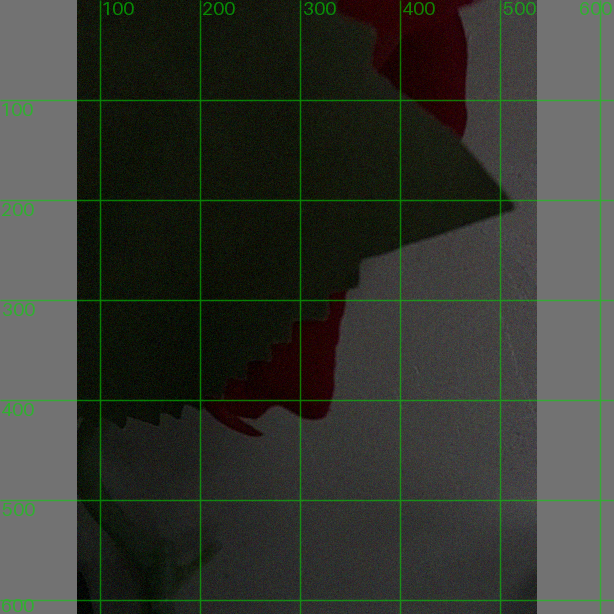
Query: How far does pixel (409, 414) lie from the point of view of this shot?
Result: ~9.4 cm
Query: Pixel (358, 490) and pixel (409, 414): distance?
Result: ~1.7 cm
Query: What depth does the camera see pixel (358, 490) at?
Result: ~9.7 cm
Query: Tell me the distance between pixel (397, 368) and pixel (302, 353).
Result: ~1.7 cm
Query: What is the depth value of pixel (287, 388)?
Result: ~9.2 cm
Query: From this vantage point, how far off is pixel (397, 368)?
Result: ~9.3 cm
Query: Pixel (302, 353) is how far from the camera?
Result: ~9.1 cm
